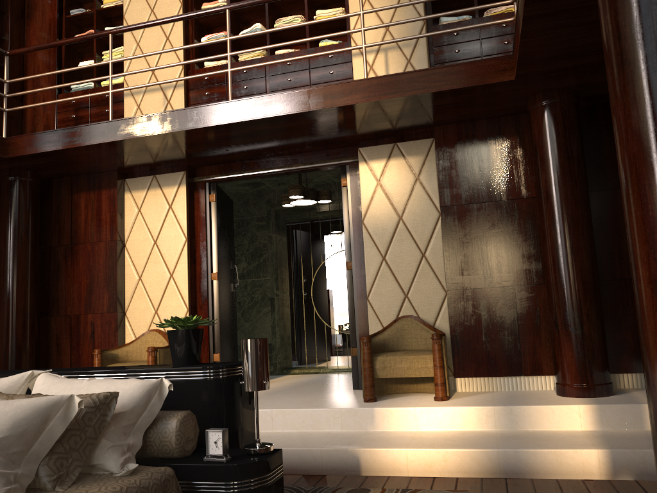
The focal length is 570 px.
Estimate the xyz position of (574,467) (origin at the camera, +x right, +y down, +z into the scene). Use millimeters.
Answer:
(1174, 1055, 2716)

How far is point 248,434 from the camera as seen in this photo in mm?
2261

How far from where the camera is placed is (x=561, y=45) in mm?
3048

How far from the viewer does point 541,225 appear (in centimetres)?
370

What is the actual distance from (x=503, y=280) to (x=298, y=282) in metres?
2.96

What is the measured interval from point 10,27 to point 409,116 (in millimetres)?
3987

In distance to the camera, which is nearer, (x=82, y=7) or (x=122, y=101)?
(x=122, y=101)

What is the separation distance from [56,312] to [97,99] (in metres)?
1.95

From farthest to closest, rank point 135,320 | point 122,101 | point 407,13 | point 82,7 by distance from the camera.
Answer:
point 82,7
point 122,101
point 135,320
point 407,13

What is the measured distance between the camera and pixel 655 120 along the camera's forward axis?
1.47m

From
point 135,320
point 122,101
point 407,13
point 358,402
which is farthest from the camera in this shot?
point 122,101

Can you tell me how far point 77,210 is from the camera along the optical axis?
4967 mm

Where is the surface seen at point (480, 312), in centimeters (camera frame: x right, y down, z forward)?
(106, 46, 397)

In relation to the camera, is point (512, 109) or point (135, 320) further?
point (135, 320)

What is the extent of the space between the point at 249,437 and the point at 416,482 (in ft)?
3.32

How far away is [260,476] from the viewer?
1872mm

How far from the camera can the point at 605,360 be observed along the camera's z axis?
11.3 feet

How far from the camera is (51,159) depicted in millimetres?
4518

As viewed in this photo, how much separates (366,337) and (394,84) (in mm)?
1652

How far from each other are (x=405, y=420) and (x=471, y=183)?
68.7 inches

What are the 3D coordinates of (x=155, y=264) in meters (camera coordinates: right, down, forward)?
(-1.46, 0.15, 4.80)

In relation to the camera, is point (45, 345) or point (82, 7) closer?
point (45, 345)

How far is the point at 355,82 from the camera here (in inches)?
147
